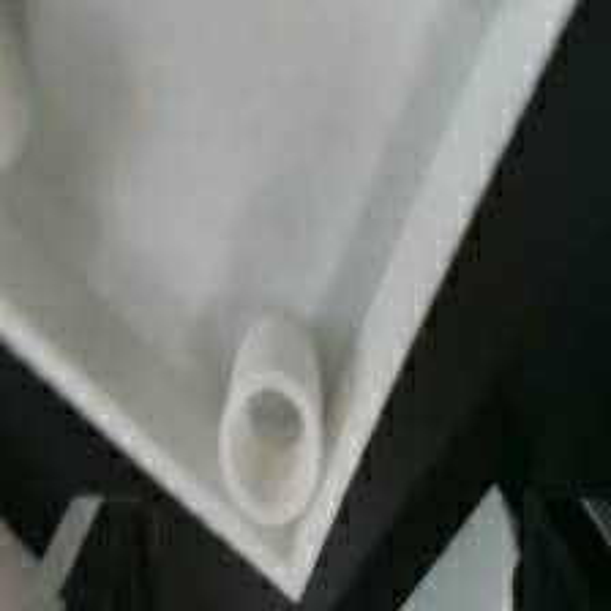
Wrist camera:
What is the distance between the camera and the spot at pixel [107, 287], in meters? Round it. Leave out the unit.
0.16

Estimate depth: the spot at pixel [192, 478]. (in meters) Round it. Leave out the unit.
0.15

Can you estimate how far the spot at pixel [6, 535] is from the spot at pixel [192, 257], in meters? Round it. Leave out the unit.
0.10

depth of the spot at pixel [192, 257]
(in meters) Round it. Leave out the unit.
0.15

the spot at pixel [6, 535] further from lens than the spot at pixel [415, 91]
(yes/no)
yes

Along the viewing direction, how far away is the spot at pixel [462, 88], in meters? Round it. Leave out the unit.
0.14

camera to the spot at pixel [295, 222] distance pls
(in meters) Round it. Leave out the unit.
0.15

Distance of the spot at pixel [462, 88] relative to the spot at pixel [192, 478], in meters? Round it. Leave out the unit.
0.11

